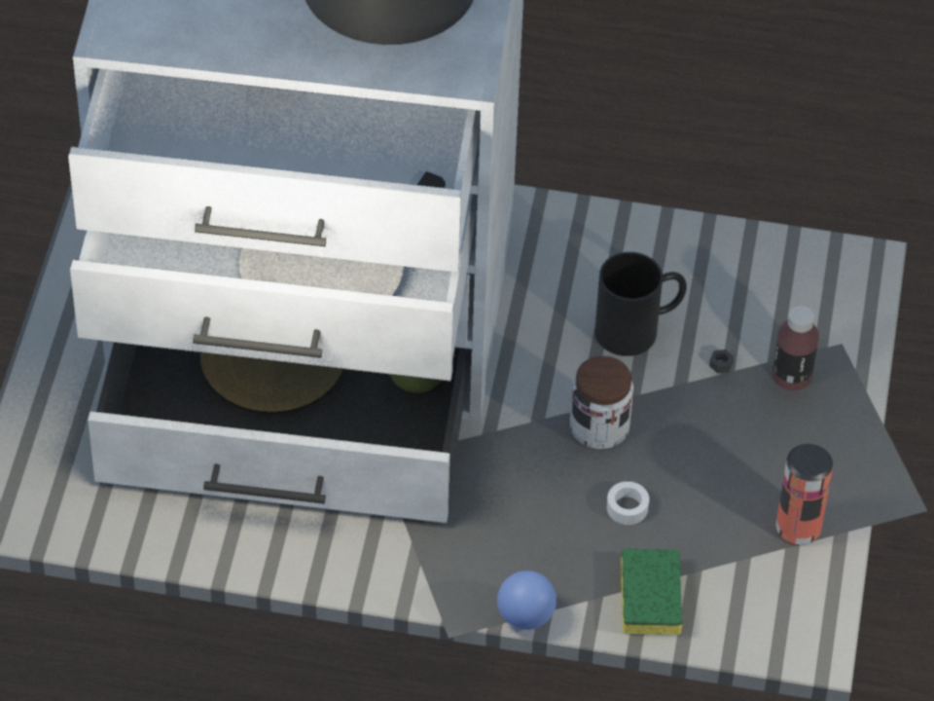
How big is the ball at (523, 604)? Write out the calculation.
Actual size ≈ 6.5 cm
Edges: (513, 626), (539, 575)
Apparent size = √((539 − 513)² + (626 − 575)²) = 57 px
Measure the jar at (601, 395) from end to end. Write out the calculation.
Actual size ≈ 11.3 cm
Edges: (598, 448), (605, 356)
Apparent size = √((605 − 598)² + (448 − 356)²) = 92 px
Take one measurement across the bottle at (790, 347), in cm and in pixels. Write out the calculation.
Actual size ≈ 4.7 cm
Edges: (776, 345), (816, 351)
Apparent size = √((816 − 776)² + (351 − 345)²) = 40 px
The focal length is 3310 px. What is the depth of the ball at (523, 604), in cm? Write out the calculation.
Distance from the camera = focal length × actual size ÷ apparent size = 3310 × 6.5 ÷ 57 = 377.5 cm
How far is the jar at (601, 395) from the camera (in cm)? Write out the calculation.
Distance from the camera = focal length × actual size ÷ apparent size = 3310 × 11.3 ÷ 92 = 406.6 cm
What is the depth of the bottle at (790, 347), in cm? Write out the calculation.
Distance from the camera = focal length × actual size ÷ apparent size = 3310 × 4.7 ÷ 40 = 388.9 cm
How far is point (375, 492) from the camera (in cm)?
382.0
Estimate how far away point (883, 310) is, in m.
4.081
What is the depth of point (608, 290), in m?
3.952
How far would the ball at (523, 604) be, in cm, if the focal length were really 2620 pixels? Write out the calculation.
Distance from the camera = focal length × actual size ÷ apparent size = 2620 × 6.5 ÷ 57 = 298.8 cm
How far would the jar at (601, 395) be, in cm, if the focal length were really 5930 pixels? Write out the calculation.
Distance from the camera = focal length × actual size ÷ apparent size = 5930 × 11.3 ÷ 92 = 728.4 cm
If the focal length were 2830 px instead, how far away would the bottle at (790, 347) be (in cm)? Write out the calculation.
Distance from the camera = focal length × actual size ÷ apparent size = 2830 × 4.7 ÷ 40 = 332.5 cm
